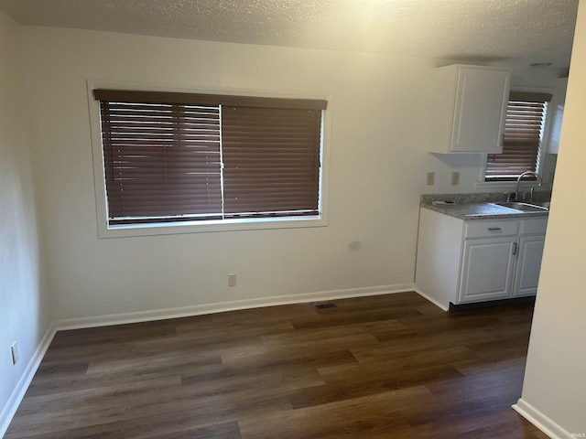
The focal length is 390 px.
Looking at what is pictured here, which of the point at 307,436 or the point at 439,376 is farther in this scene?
the point at 439,376

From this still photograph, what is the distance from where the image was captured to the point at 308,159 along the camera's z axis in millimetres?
3416

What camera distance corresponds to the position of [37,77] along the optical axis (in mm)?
2711

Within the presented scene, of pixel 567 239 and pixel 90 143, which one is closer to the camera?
pixel 567 239

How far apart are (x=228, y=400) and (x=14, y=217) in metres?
1.66

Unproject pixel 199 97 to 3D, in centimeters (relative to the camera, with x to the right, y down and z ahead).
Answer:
(-72, -94, 302)

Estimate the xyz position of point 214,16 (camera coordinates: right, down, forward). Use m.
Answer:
(-0.48, -1.24, 2.40)

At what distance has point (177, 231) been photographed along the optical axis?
319 cm

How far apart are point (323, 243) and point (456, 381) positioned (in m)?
1.56

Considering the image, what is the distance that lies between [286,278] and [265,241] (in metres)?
0.40

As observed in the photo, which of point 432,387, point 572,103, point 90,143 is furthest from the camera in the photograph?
point 90,143

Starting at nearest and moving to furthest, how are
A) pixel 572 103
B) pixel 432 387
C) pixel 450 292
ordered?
pixel 572 103
pixel 432 387
pixel 450 292

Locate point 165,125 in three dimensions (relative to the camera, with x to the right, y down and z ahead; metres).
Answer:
(-0.98, -0.72, 3.03)

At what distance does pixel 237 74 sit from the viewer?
10.1ft

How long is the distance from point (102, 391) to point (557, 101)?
4.74 meters

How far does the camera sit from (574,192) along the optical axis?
1.87m

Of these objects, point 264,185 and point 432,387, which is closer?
point 432,387

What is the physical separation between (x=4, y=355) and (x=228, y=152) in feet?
6.43

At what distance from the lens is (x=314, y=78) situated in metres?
3.26

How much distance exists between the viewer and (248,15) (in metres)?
2.37

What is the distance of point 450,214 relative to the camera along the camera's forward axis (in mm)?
3424

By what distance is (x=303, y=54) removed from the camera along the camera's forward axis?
320 cm

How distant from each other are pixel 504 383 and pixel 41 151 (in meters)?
3.48
